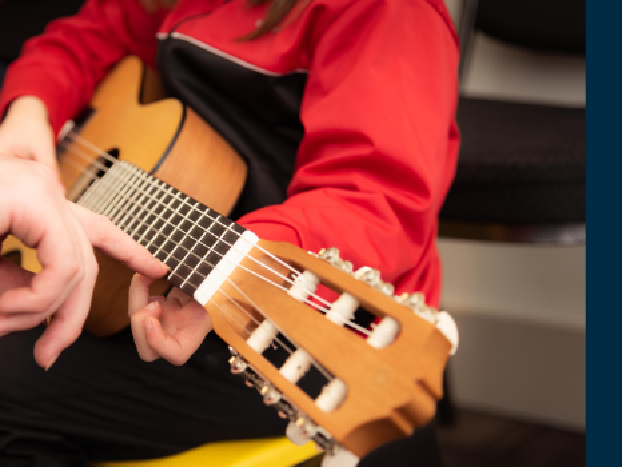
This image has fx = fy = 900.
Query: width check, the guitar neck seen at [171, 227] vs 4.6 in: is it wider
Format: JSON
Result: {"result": false}
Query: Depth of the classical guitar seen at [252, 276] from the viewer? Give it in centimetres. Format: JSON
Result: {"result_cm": 55.5}
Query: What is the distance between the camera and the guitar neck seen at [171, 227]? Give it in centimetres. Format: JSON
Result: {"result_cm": 64.0}
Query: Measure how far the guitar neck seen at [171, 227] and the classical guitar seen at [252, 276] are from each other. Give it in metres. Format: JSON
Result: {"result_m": 0.105}
